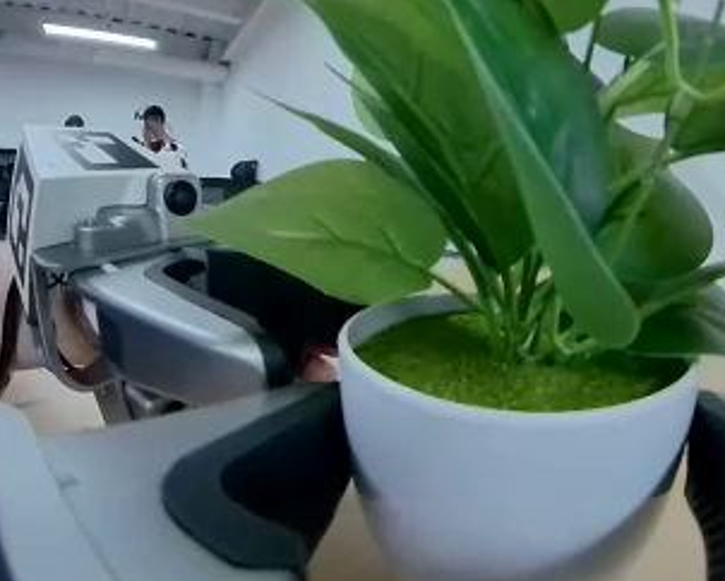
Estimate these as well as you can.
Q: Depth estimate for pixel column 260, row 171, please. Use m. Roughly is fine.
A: 3.09 m
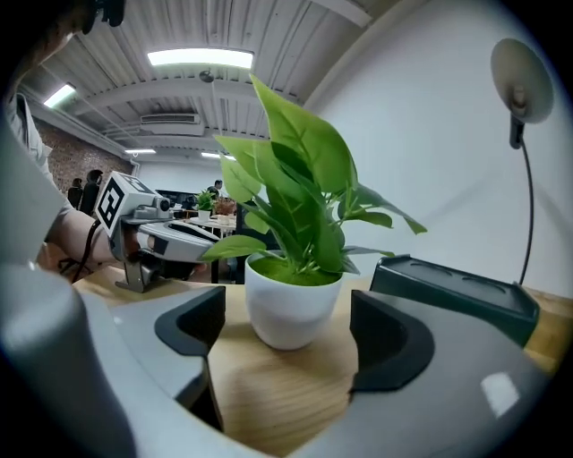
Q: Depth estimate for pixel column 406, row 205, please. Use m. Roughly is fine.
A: 0.55 m
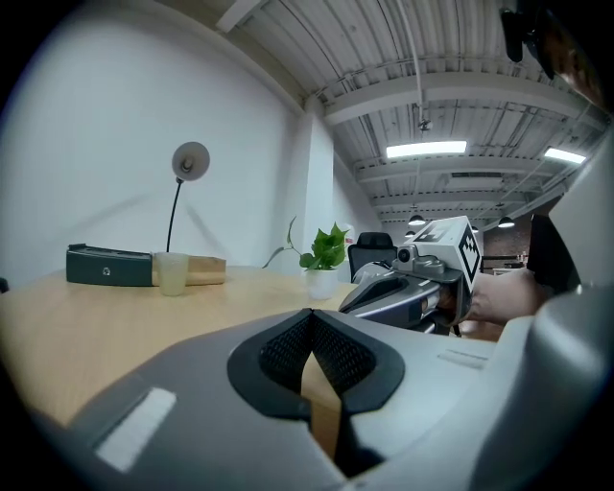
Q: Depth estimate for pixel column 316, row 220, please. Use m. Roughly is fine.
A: 1.37 m
